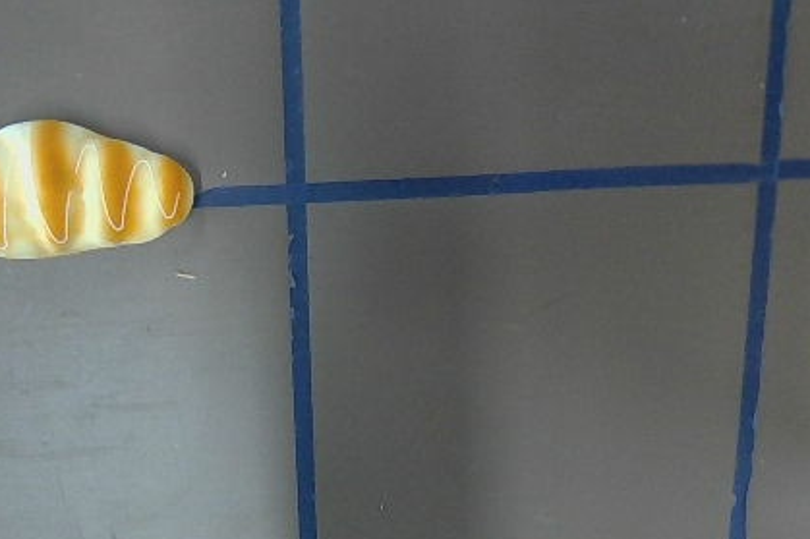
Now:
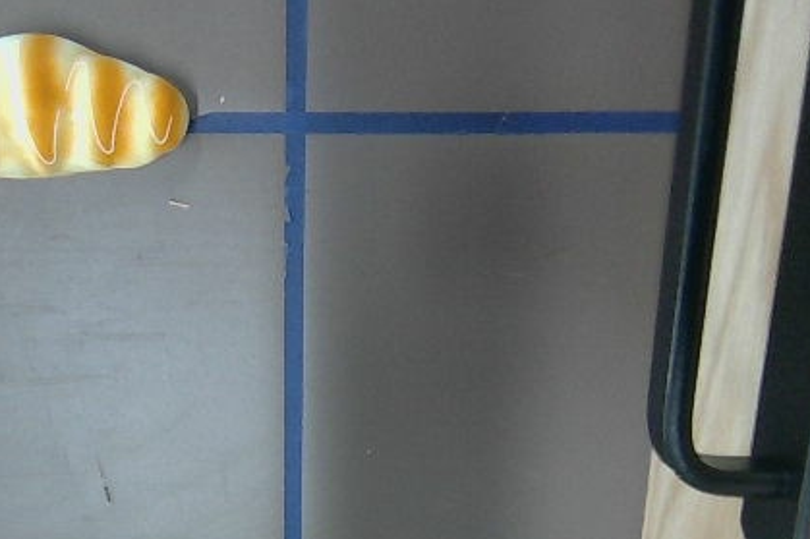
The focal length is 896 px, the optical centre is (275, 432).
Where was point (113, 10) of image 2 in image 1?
[116, 96]
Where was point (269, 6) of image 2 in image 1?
[266, 87]
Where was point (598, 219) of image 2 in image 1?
[588, 271]
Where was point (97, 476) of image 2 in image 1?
out of view
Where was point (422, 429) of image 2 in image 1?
[433, 483]
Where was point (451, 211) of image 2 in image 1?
[448, 271]
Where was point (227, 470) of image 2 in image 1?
[242, 534]
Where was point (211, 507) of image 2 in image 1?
out of view
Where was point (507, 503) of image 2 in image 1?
out of view
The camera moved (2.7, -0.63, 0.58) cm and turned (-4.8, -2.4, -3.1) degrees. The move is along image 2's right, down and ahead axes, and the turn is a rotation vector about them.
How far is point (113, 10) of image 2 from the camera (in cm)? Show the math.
Match in image 1: (116, 96)
Lens distortion: small
Corrected for the turn = (116, 96) rotated by (4.8, 2.4, 3.1) degrees = (170, 2)
Parallax in x = 170 - 113 = 57 px
Pixels from centre = 170 - 275 = -105 px
Depth = (focal length * move right - pixels from centre * move ahead) / parallax = (896 * 2.7 - (-105) * 0.58) / 57 = (2419.2 - (-60.9)) / 57 = 2480.1 / 57 = 43.5 cm
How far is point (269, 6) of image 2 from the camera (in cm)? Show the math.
Match in image 1: (266, 87)
Lens distortion: small
Corrected for the turn = (266, 87) rotated by (4.8, 2.4, 3.1) degrees = (325, -2)
Parallax in x = 325 - 269 = 56 px
Pixels from centre = 325 - 275 = 50 px
Depth = (focal length * move right - pixels from centre * move ahead) / parallax = (896 * 2.7 - 50 * 0.58) / 56 = (2419.2 - 29) / 56 = 2390.2 / 56 = 42.7 cm
